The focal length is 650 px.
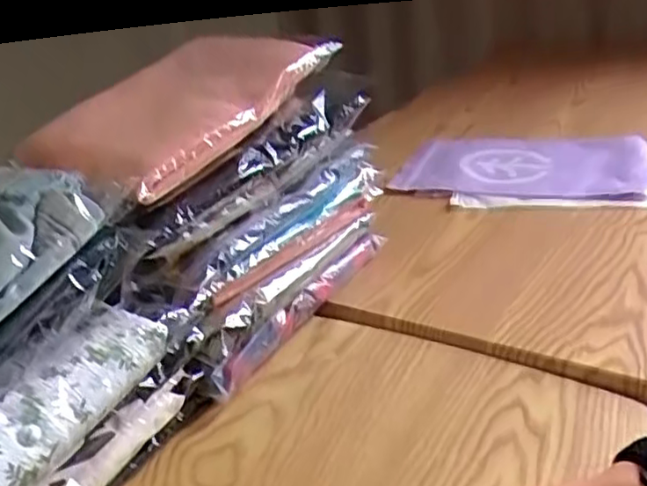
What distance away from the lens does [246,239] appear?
508mm

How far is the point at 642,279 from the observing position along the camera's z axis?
61.0 cm

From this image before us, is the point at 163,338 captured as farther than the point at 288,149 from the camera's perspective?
No

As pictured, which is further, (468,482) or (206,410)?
(206,410)

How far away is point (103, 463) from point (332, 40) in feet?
1.308

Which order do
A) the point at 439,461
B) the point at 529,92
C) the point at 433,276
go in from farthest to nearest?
the point at 529,92, the point at 433,276, the point at 439,461

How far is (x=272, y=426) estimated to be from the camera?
1.635 ft

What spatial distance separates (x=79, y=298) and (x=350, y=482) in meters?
0.218

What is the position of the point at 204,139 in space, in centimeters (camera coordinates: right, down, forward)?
(-9.0, -7.8, 49.7)

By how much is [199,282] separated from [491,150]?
2.048 feet

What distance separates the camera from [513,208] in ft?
2.582

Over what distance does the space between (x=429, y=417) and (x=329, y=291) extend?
18.4 centimetres

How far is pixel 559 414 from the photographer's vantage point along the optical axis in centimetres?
47.6

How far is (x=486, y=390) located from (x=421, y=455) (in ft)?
0.279

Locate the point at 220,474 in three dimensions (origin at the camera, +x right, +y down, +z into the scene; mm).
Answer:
(-73, 163, 462)

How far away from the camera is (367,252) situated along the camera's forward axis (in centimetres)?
68.9

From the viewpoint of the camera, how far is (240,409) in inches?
20.67

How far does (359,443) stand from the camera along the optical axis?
47.4 centimetres

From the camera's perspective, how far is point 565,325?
0.562 meters

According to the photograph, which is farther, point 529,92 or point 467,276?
point 529,92

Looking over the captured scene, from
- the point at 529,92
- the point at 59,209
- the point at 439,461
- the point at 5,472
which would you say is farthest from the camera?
the point at 529,92

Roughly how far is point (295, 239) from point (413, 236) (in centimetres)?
18.6

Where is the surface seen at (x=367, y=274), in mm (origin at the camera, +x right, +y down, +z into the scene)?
(46, 33, 681)
